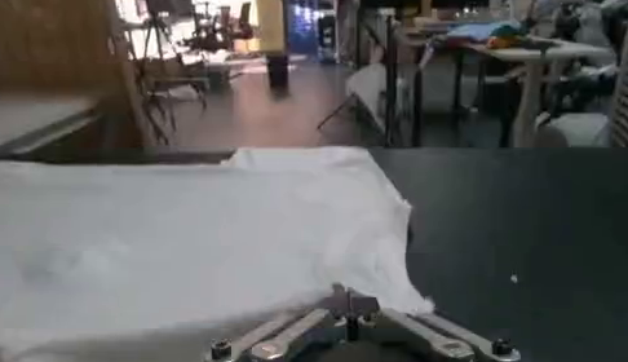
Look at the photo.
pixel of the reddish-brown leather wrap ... no reddish-brown leather wrap in this image
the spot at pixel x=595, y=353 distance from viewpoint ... 0.27 metres
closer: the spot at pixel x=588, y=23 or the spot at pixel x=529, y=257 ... the spot at pixel x=529, y=257
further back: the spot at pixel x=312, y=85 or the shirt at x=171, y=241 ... the spot at pixel x=312, y=85
